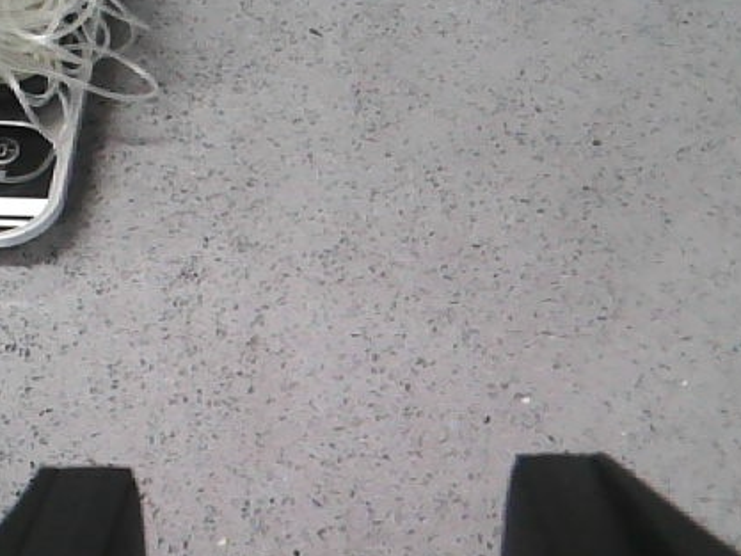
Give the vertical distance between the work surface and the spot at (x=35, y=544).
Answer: Its height is 16.8 centimetres.
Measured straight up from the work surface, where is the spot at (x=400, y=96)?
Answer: Its height is 0.0 centimetres.
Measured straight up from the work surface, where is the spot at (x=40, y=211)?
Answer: Its height is 2.1 centimetres.
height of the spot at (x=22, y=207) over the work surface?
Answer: Its height is 2.2 centimetres.
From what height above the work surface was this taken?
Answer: The camera is at 26.0 centimetres.
